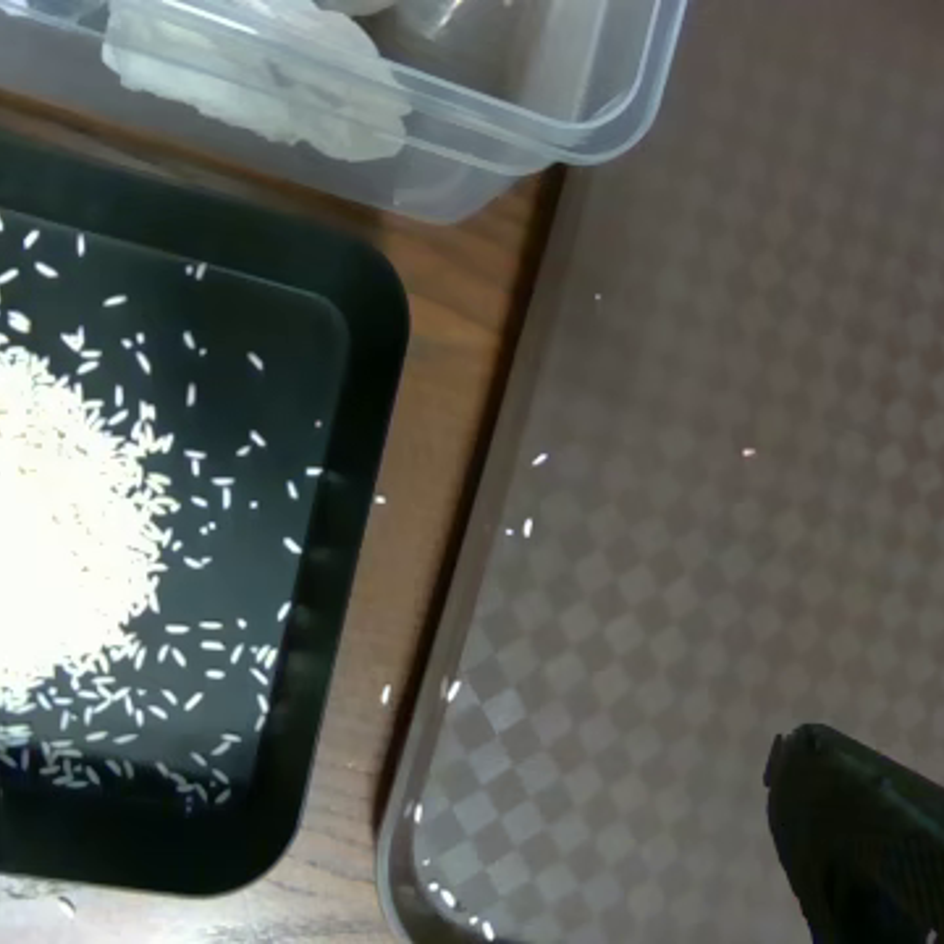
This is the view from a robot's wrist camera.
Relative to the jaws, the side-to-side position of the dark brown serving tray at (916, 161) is 0.21 m to the right.
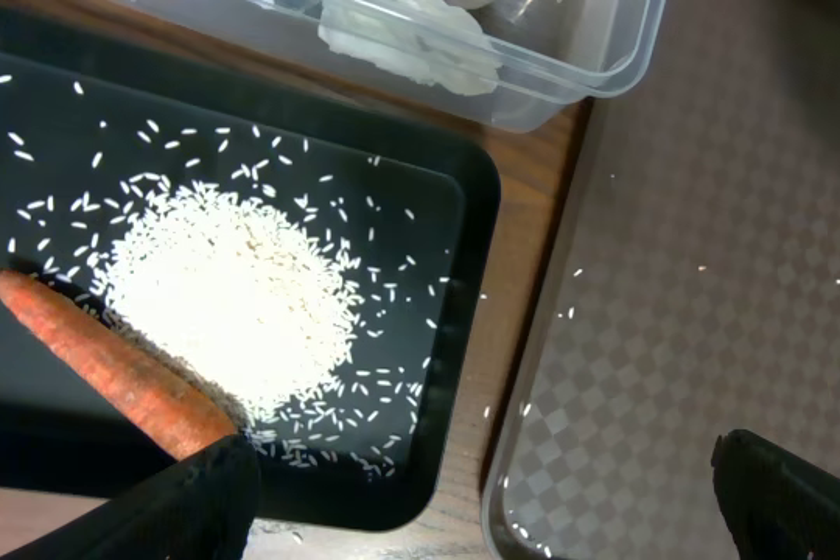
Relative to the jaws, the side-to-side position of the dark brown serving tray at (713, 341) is 0.14 m to the right.
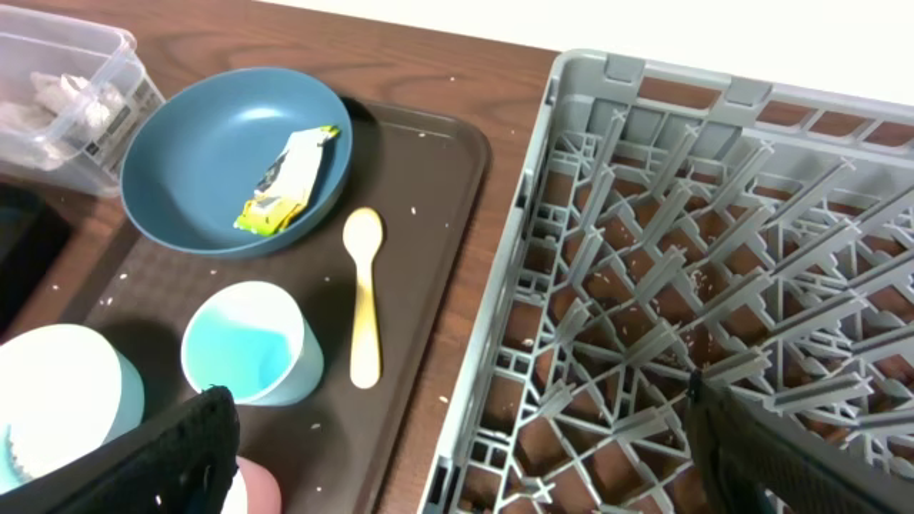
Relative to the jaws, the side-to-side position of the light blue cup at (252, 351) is 0.14 m to the left.
